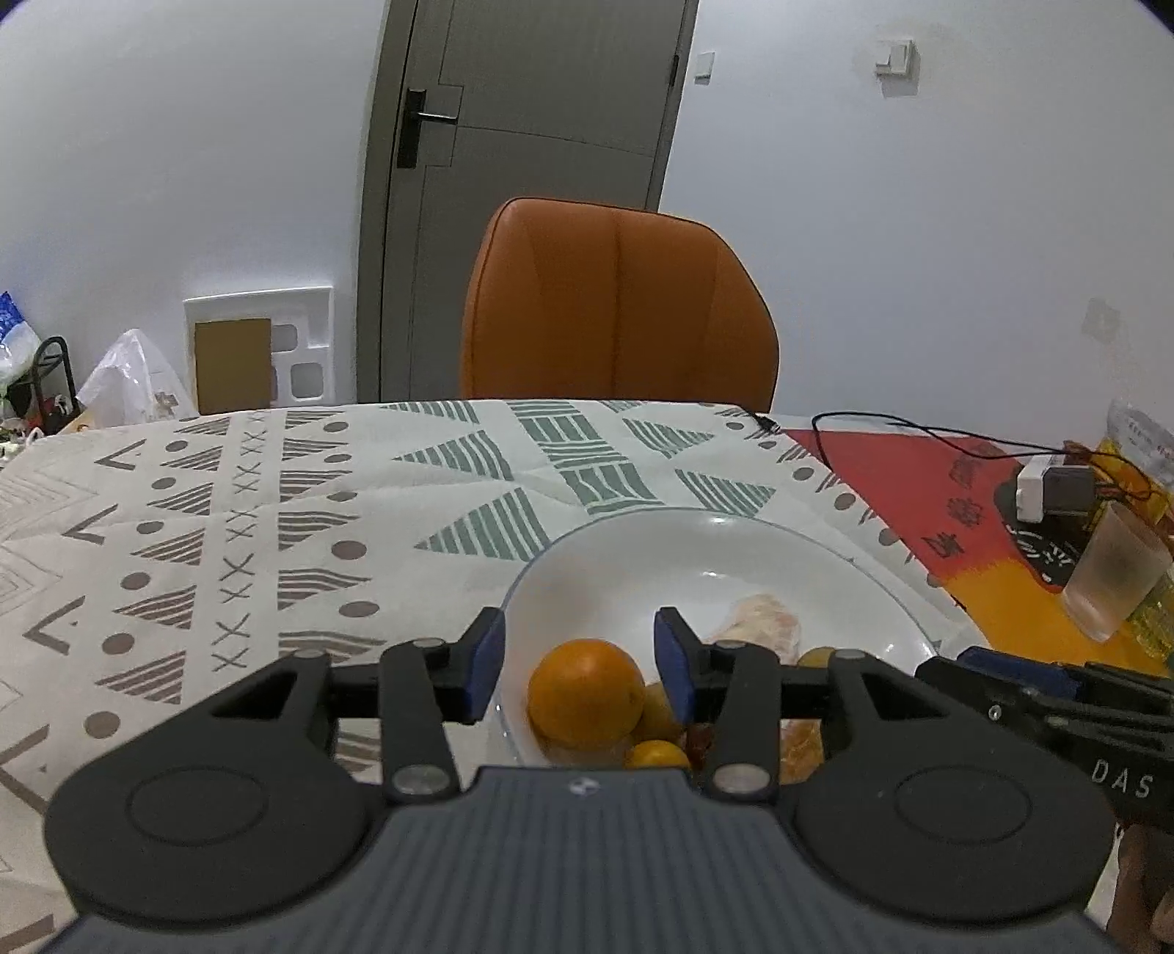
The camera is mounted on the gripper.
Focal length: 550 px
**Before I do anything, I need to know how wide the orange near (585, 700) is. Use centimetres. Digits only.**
3.9

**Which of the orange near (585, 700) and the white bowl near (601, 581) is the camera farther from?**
white bowl

